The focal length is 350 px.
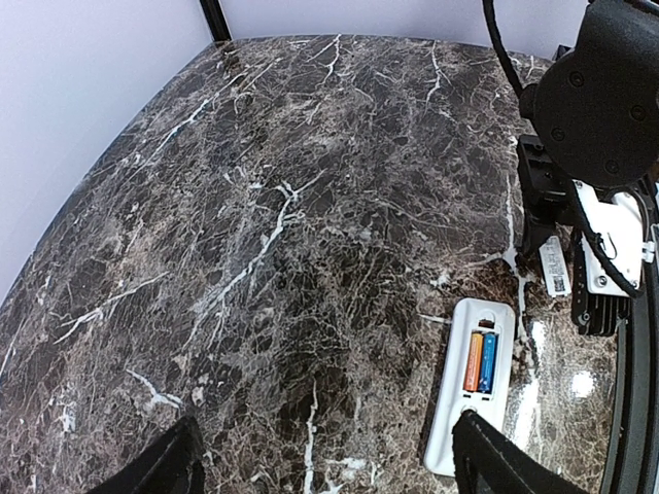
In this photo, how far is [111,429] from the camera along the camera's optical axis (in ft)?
0.824

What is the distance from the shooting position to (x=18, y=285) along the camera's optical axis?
1.222ft

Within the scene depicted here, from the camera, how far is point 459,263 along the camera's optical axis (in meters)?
0.287

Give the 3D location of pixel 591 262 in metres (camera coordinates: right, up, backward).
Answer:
(0.153, -0.008, -0.159)

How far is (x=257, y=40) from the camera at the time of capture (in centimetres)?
61.4

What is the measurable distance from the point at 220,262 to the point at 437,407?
0.230 m

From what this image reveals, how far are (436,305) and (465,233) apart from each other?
7.7 centimetres

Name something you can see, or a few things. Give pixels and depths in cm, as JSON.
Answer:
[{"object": "dark marble-patterned bench", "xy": [257, 206], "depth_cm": 36.1}, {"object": "short orange cylinder battery", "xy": [473, 361], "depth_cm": 22.4}]

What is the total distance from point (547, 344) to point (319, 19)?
2.269ft

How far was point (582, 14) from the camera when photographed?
1.330ft

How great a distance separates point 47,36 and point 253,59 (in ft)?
1.193

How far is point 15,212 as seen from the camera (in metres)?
0.394

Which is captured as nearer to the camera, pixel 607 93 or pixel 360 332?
pixel 607 93

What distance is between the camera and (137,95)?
1.855ft

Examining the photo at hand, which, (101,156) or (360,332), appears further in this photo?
(101,156)

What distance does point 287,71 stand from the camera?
1.678ft

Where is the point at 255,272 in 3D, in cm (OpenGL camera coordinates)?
(-5.9, -2.2, -31.7)
